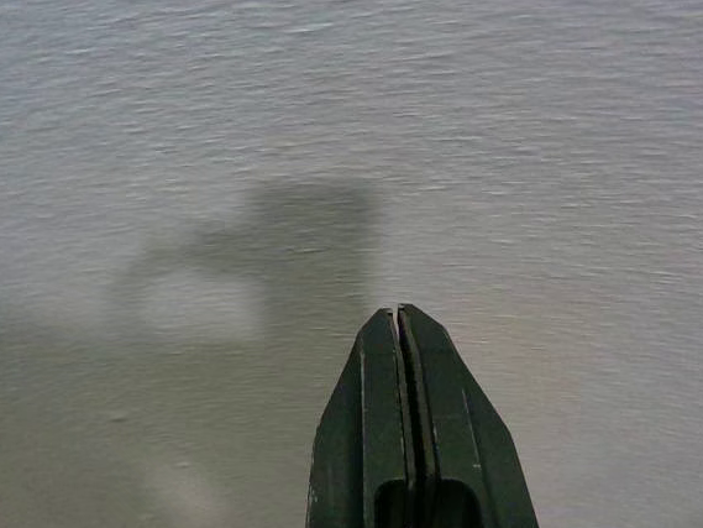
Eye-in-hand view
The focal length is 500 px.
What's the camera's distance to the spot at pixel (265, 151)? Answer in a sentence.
It's 13.5cm away.
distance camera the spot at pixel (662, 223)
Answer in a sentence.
The spot at pixel (662, 223) sits about 14.5cm away.
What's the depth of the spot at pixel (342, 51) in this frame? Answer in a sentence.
It's about 11.9cm away.
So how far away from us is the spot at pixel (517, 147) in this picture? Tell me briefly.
Close to 13.2cm.
